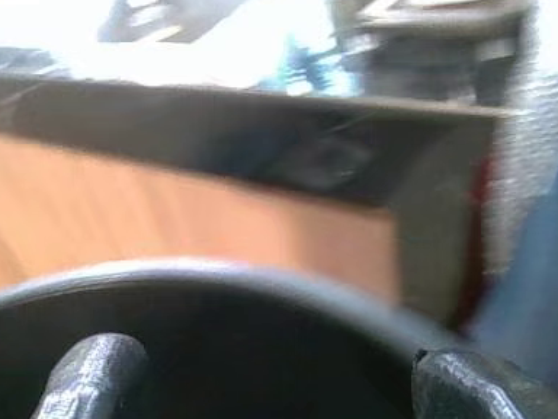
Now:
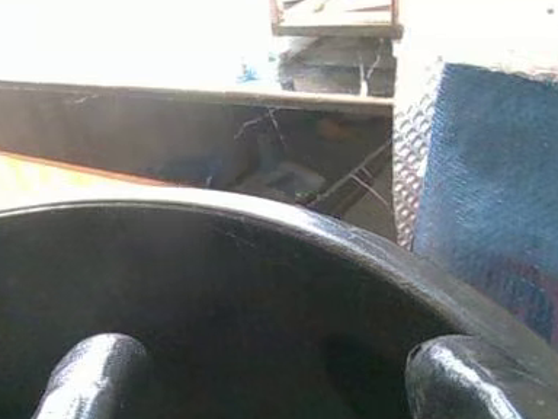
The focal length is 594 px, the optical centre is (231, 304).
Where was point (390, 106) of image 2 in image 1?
[485, 120]
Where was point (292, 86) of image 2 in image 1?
[376, 93]
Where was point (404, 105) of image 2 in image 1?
[508, 126]
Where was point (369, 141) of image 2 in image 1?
[460, 153]
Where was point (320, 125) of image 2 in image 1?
[405, 135]
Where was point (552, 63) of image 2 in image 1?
out of view
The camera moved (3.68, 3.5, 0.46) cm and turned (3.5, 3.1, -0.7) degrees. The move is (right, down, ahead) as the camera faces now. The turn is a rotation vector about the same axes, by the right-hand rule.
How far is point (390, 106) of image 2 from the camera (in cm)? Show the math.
Match in image 1: (485, 120)
Lens distortion: small
With the camera's turn undone = (485, 120) rotated by (-3.5, -3.1, 0.7) degrees = (446, 165)
Parallax in y = 165 - 106 = 59 px
Pixels from centre = 165 - 304 = -139 px
Depth = (focal length * move down - pixels from centre * move ahead) / parallax = (594 * 3.5 - (-139) * 0.46) / 59 = (2079 - (-63.94)) / 59 = 2142.94 / 59 = 36.3 cm
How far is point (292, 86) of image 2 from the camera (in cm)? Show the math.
Match in image 1: (376, 93)
Lens distortion: small
With the camera's turn undone = (376, 93) rotated by (-3.5, -3.1, 0.7) degrees = (342, 137)
Parallax in y = 137 - 86 = 51 px
Pixels from centre = 137 - 304 = -167 px
Depth = (focal length * move down - pixels from centre * move ahead) / parallax = (594 * 3.5 - (-167) * 0.46) / 51 = (2079 - (-76.82)) / 51 = 2155.82 / 51 = 42.3 cm
